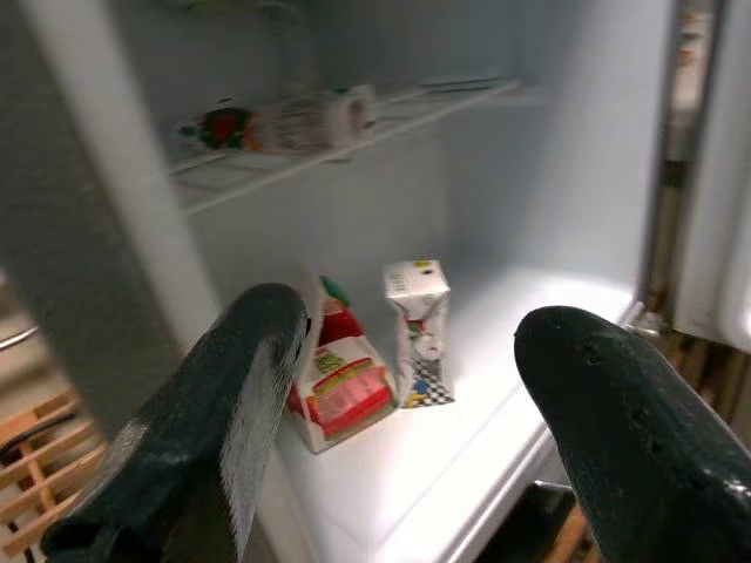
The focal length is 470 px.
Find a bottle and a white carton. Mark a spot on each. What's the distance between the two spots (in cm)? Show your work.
Bottle: at (282, 124), depth ≈ 31.3 cm
White carton: at (417, 334), depth ≈ 34.6 cm
Gap across the image ≈ 17.0 cm
Depth gap = 34.6 - 31.3 = 3.3 cm
Distance = √(gap across the image² + depth gap²) = √(17.0² + 3.3²) = 17.3 cm
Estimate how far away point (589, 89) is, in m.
0.393
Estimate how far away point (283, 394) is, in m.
0.089
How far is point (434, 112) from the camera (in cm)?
38.6
